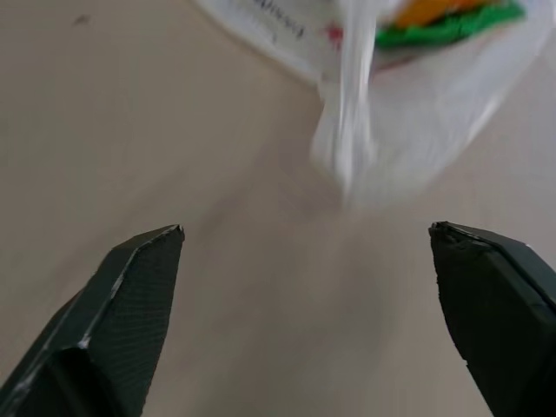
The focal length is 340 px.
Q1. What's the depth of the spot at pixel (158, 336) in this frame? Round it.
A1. Roughly 8 cm

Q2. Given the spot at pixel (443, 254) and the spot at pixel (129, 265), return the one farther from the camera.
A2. The spot at pixel (443, 254)

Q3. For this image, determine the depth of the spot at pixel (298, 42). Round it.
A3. Roughly 22 cm

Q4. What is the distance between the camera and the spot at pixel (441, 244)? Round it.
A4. Roughly 9 cm

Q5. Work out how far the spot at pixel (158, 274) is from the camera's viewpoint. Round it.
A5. Roughly 8 cm

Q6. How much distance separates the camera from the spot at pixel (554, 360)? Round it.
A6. Roughly 6 cm

